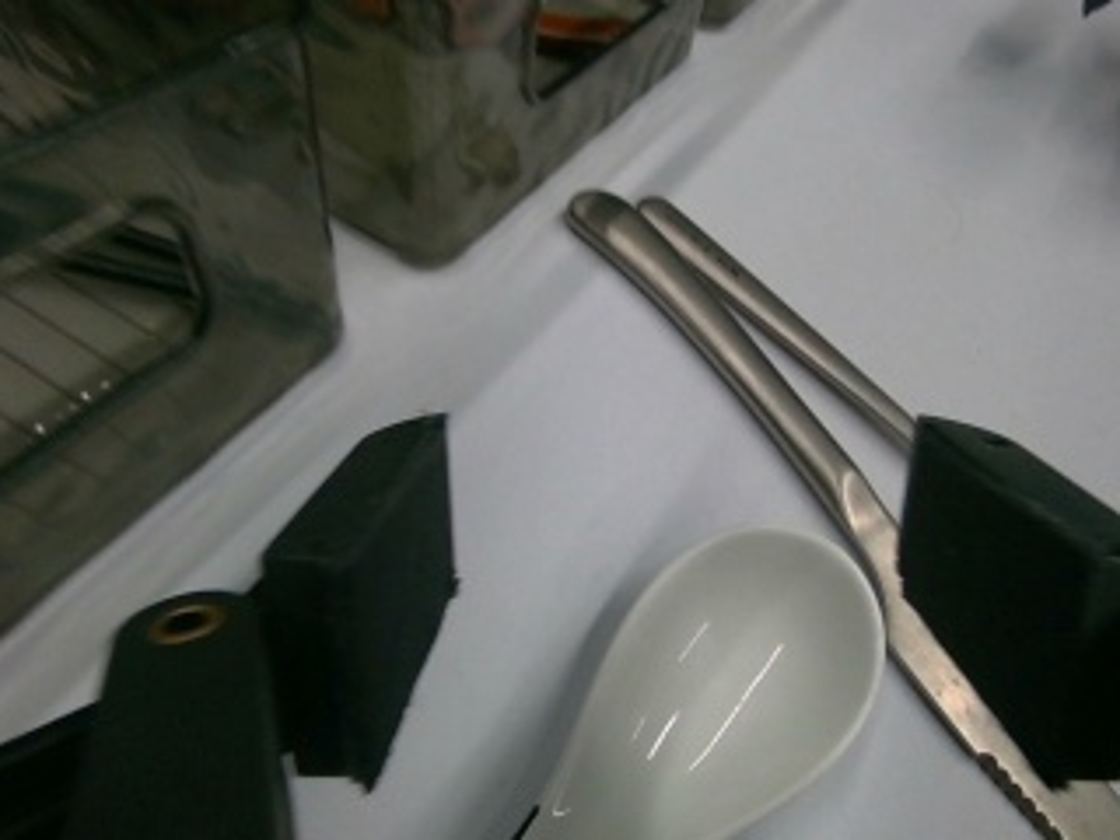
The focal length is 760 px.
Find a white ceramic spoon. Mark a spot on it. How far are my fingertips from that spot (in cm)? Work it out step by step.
Where the fingertips would meet: at (677, 470), depth ~ 11.4 cm
White ceramic spoon: at (733, 687), depth ~ 13.4 cm
Ahead = object depth - fingertip depth = 13.4 - 11.4 = 2.0 cm
Right of the fingertips ~ 1.2 cm
Down from the fingertips ~ 4.0 cm
Straight-line distance = sqrt(ahead**2 + right**2 + down**2) = sqrt(2.0**2 + 1.2**2 + 4.0**2) = 4.6 cm
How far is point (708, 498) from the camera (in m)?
0.168
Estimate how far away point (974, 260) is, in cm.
23.4
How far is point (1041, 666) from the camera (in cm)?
7.4
